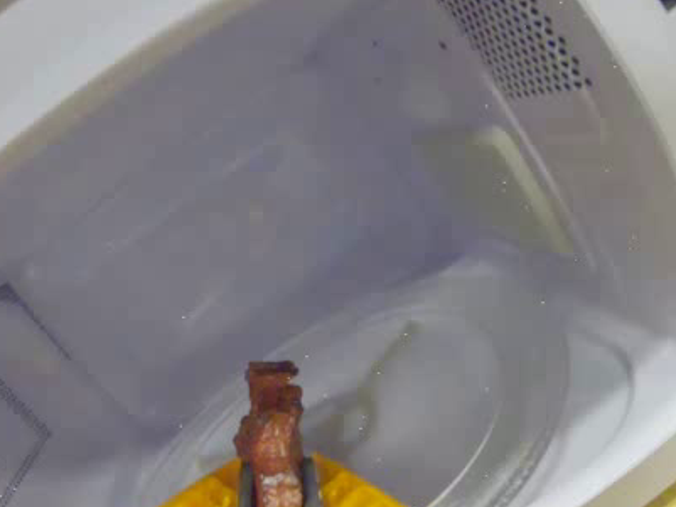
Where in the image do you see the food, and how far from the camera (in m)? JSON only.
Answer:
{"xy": [275, 457], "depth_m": 0.134}

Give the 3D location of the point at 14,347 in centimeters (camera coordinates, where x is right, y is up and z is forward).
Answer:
(-20.7, -7.1, 30.0)

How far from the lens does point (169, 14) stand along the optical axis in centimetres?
9.3

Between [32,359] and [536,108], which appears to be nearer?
[536,108]

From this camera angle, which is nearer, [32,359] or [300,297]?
[32,359]

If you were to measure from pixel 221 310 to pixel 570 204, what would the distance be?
277mm

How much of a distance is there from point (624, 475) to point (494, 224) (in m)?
0.160

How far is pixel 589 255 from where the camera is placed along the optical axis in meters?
0.192

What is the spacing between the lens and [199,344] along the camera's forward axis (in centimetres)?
39.0

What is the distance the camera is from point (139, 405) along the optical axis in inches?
14.92

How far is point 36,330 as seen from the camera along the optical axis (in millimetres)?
336

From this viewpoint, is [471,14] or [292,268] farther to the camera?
[292,268]

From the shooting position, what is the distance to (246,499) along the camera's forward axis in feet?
0.383

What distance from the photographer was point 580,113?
0.141 m

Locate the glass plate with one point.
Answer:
(467, 425)

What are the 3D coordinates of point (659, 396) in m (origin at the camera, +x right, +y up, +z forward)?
(0.113, -0.055, 0.158)

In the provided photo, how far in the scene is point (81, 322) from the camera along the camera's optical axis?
36.2 cm

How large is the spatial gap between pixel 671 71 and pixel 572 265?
115 millimetres
